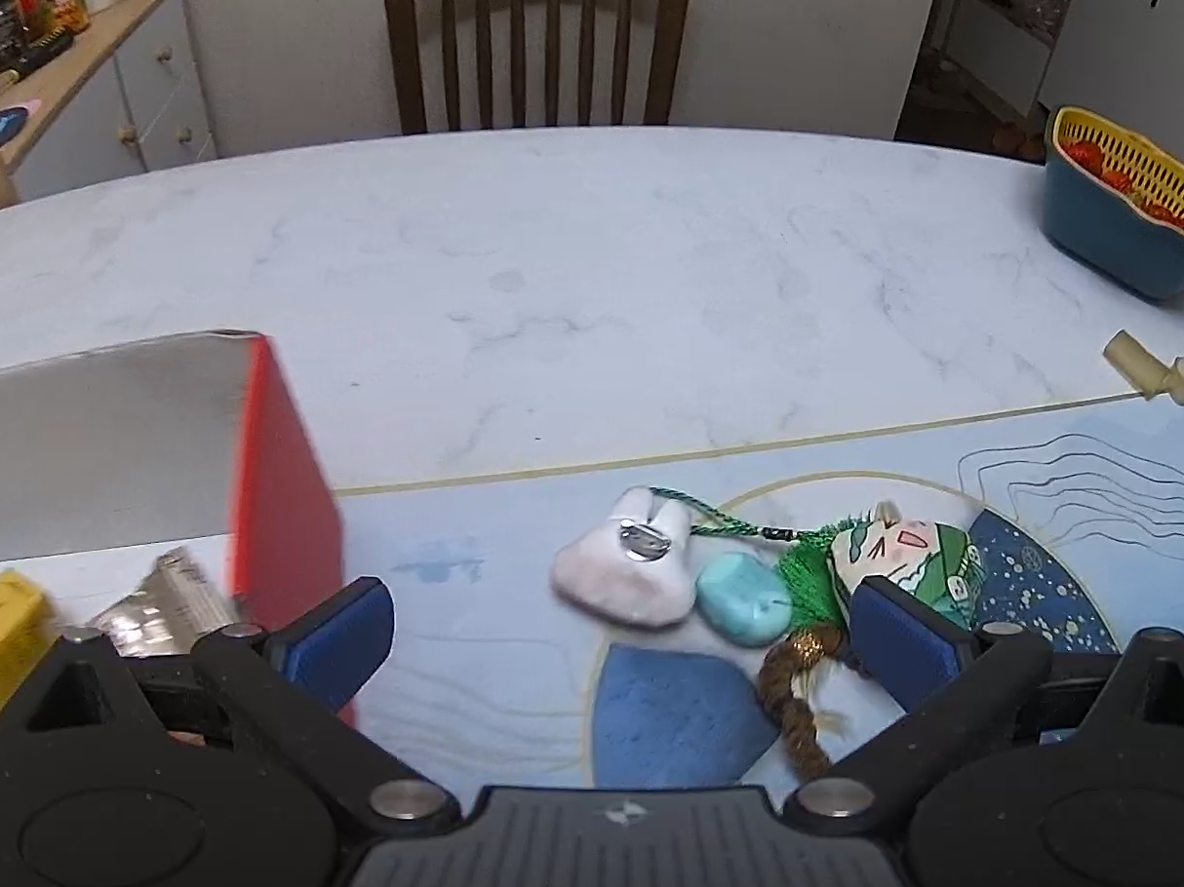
The red box seen at [286, 482] sits, compared with the white tooth-shaped plush, to the left in the photo.
The move from the green doll keychain seen at [900, 551] to the red box seen at [286, 482] in camera left/right, up/down and forward/back is 8.2 in left, 1.2 in up and 1.8 in back.
